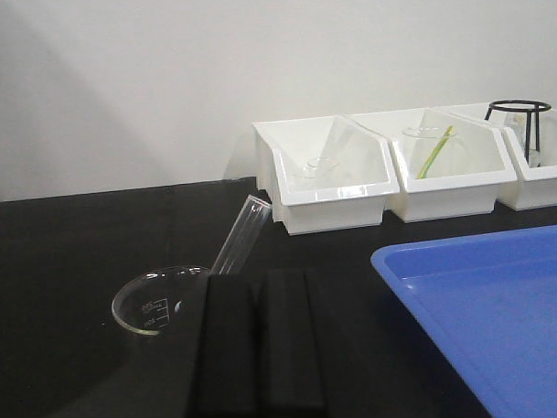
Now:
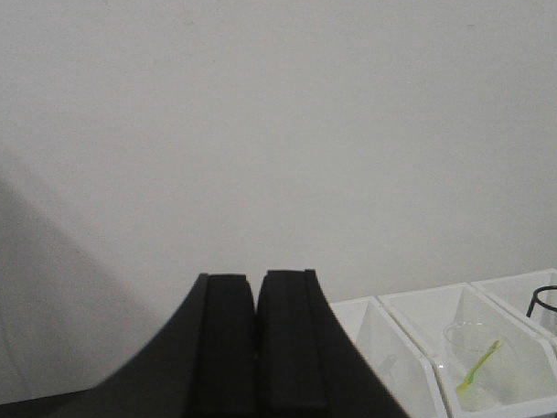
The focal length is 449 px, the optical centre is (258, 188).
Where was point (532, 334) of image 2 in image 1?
[484, 126]
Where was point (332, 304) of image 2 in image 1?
[302, 119]
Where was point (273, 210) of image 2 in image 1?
[247, 25]
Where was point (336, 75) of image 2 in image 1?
out of view
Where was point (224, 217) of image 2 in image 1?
[198, 27]
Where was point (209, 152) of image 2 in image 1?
out of view
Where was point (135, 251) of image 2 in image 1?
[108, 56]
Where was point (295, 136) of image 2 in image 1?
out of view
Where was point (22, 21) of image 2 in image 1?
out of view
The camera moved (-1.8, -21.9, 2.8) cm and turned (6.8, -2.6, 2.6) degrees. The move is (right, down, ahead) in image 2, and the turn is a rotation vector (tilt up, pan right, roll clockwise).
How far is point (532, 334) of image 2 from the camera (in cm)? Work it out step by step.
Match in image 1: (484, 126)
Lens distortion: small
Without the rotation = (484, 126) rotated by (-6.8, 2.6, -2.6) degrees = (506, 168)
Shift in y = 168 - 334 = -166 px
Pixels from centre = 168 - 188 = -20 px
Depth = (focal length * move down - pixels from centre * move ahead) / shift = (449 * (-21.9) - (-20) * 2.8) / (-166) = (-9833.1 - (-56)) / (-166) = -9777.1 / (-166) = 58.9 cm
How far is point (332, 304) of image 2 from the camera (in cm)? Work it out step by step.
Match in image 1: (302, 119)
Lens distortion: small
Without the rotation = (302, 119) rotated by (-6.8, 2.6, -2.6) degrees = (320, 170)
Shift in y = 170 - 304 = -134 px
Pixels from centre = 170 - 188 = -18 px
Depth = (focal length * move down - pixels from centre * move ahead) / shift = (449 * (-21.9) - (-18) * 2.8) / (-134) = (-9833.1 - (-50.4)) / (-134) = -9782.7 / (-134) = 73.0 cm
